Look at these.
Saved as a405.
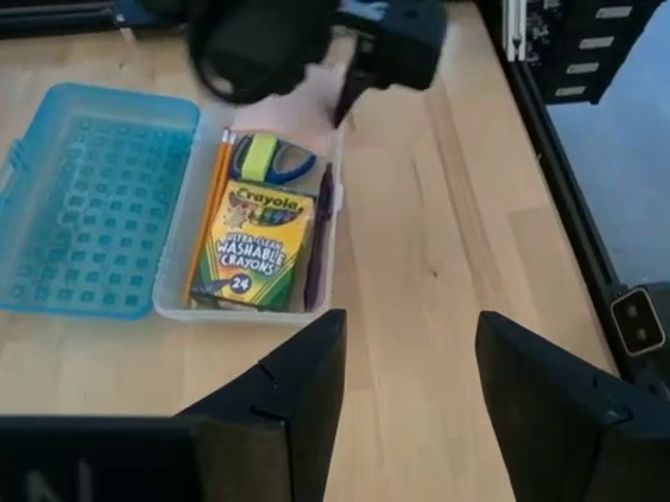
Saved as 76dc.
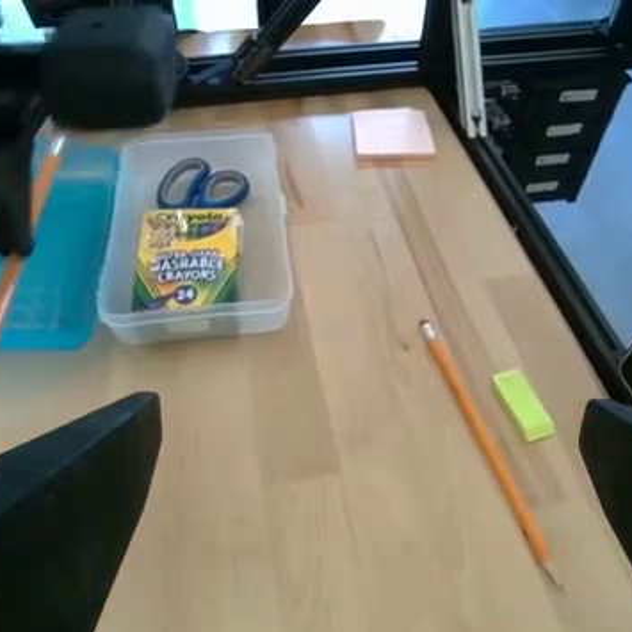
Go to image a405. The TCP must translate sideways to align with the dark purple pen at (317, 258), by 56 mm to the left.
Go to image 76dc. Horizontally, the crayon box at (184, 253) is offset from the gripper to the left.
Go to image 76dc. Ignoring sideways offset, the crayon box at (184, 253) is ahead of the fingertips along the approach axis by 308 mm.
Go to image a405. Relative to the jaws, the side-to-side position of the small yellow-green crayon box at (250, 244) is 105 mm to the left.
